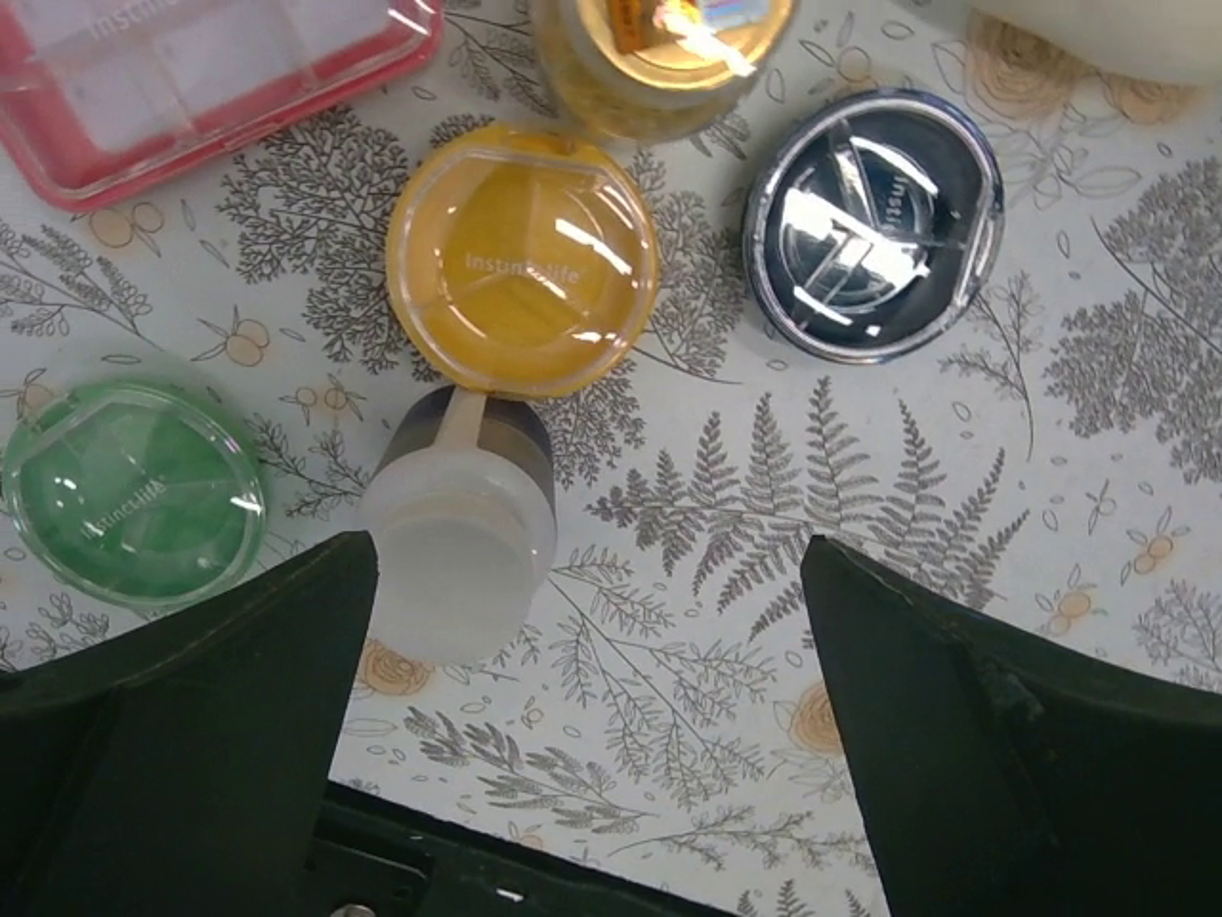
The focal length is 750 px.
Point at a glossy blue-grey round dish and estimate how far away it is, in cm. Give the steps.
Pixel: (875, 209)
Edges: (776, 325), (975, 126)
Span in the image = √((975 - 776)² + (325 - 126)²) = 281 px
Real span ≈ 7.4 cm
Distance from the camera = focal length · real span / span in the image = 750 · 7.4 / 281 = 19.8 cm
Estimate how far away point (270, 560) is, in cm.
25.5
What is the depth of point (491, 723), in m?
0.286
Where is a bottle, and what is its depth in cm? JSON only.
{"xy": [652, 71], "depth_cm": 12.3}
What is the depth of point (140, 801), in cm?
7.4
